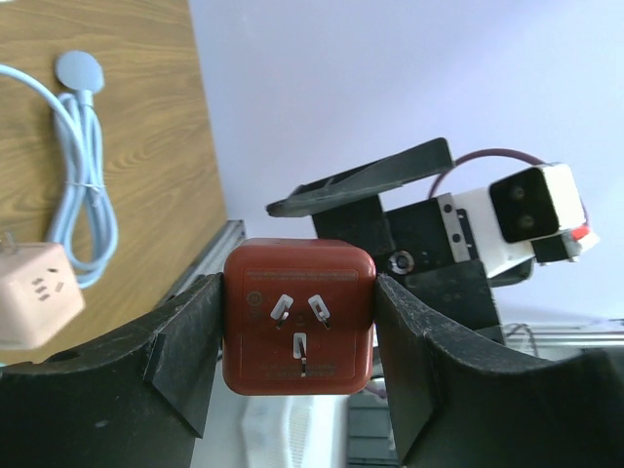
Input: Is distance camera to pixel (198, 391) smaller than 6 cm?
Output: No
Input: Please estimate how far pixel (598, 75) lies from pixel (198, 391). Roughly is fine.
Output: 79 cm
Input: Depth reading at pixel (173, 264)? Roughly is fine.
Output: 55 cm
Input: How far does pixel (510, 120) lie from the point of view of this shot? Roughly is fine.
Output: 68 cm
